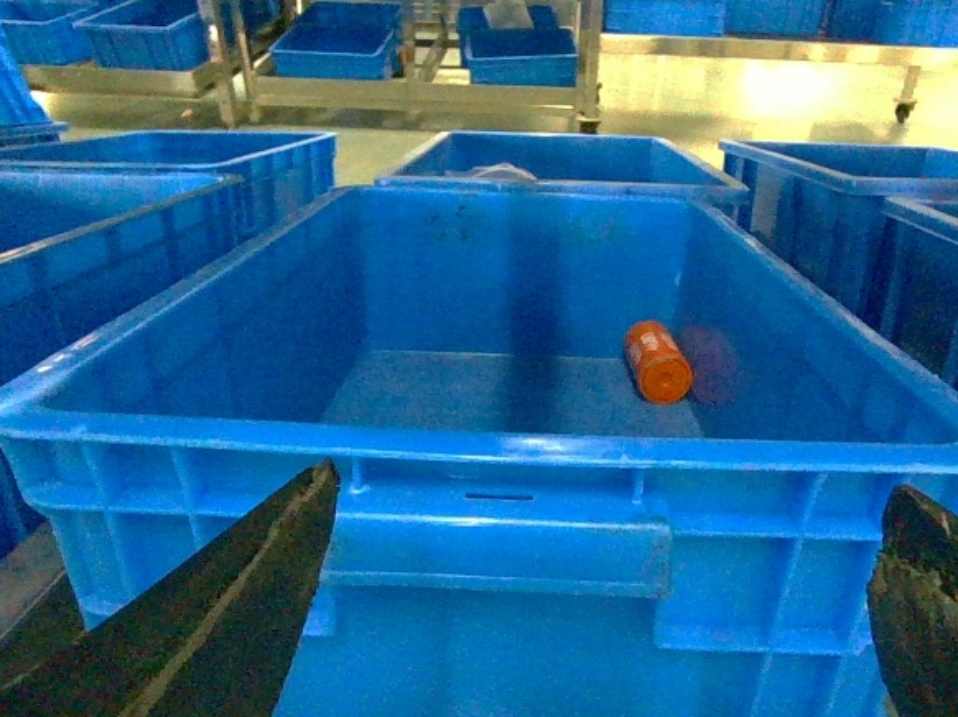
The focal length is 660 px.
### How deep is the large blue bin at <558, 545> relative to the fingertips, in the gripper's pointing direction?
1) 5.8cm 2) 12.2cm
1

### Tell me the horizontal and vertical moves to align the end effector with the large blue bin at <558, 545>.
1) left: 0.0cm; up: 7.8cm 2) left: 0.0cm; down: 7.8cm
2

